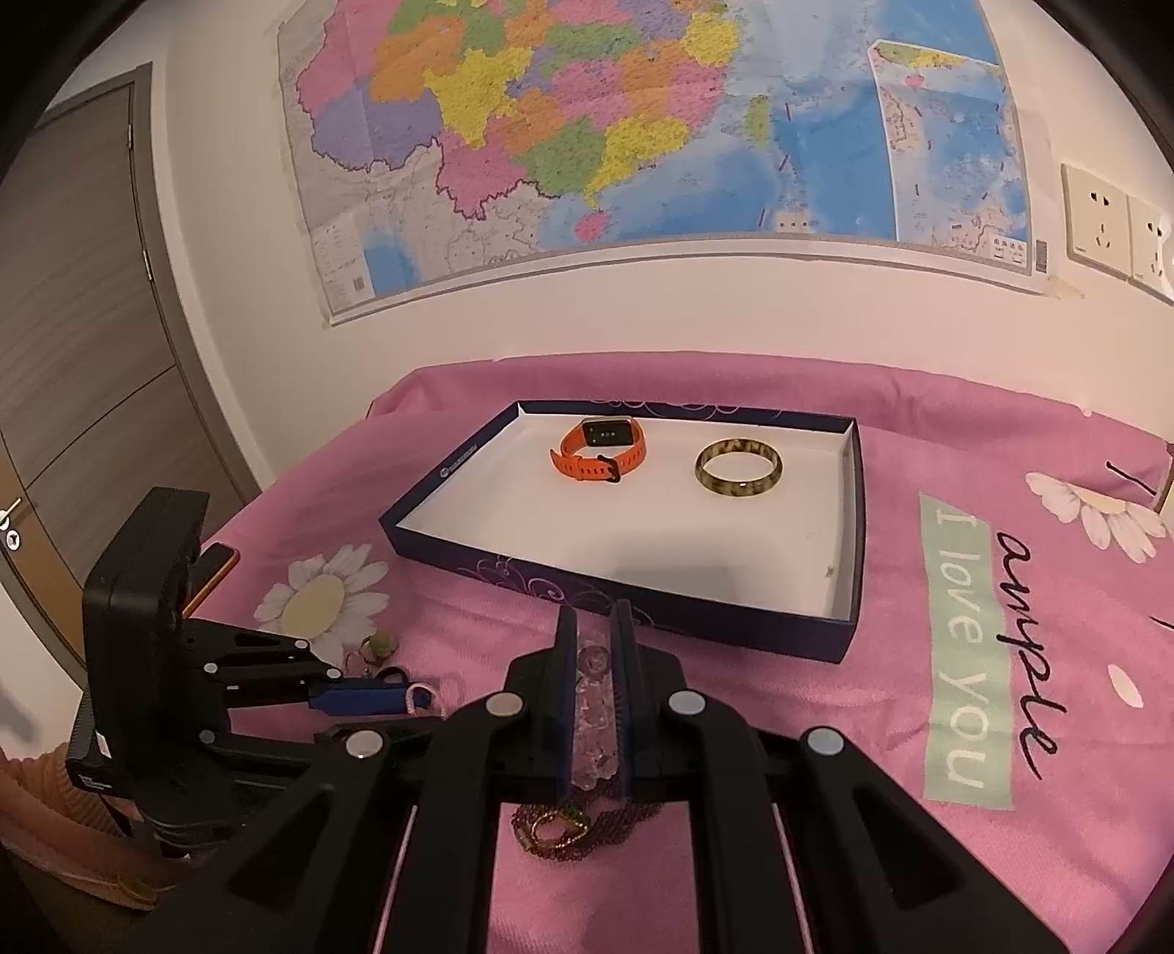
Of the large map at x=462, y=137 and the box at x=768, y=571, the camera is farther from the large map.
